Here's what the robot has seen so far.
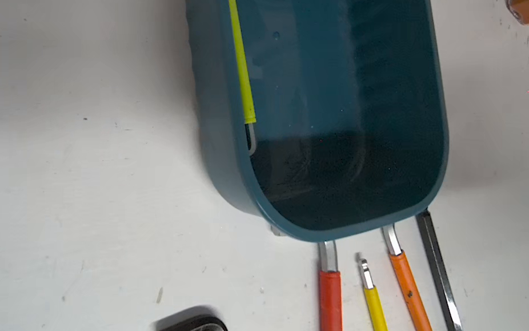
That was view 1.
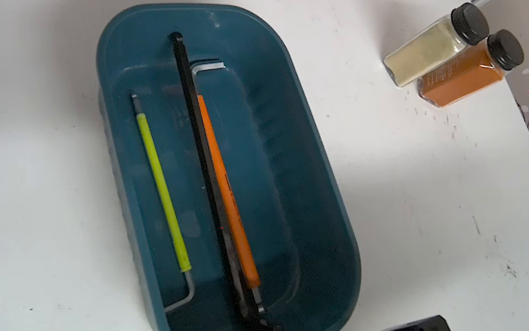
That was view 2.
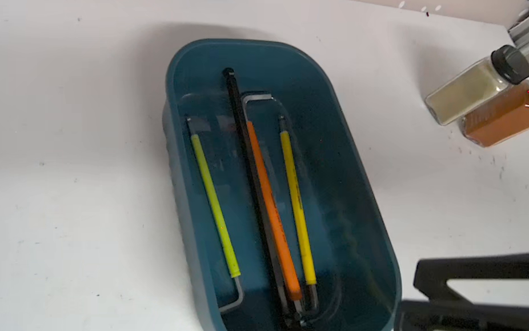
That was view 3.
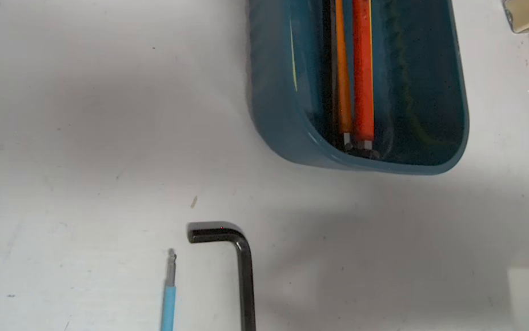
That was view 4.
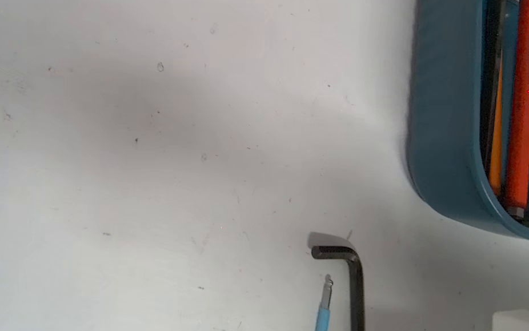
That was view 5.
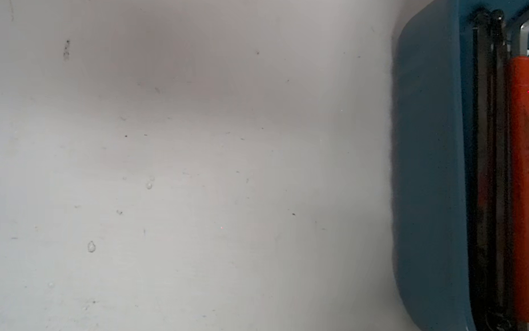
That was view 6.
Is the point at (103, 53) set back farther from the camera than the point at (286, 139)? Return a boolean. False
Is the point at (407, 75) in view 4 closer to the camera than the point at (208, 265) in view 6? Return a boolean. False
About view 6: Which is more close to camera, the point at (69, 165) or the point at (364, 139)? The point at (69, 165)
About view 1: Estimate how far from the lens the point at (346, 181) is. 295 millimetres
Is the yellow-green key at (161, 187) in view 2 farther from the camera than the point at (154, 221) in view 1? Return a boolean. True
